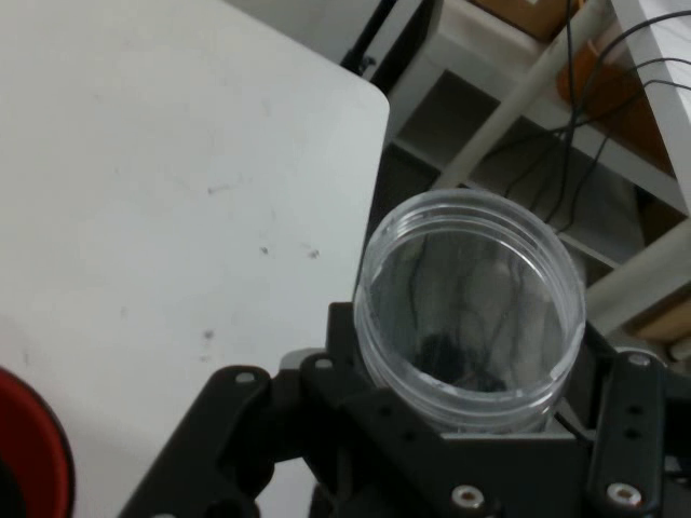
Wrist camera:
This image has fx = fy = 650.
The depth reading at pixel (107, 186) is fifty-one centimetres.
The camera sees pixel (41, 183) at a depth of forty-nine centimetres.
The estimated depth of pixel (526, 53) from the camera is one hundred nineteen centimetres.
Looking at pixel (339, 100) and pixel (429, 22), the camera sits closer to pixel (339, 100).
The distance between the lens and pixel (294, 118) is sixty-six centimetres.
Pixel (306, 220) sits fifty-nine centimetres from the camera.
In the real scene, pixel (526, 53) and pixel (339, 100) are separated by sixty-two centimetres, point to point.
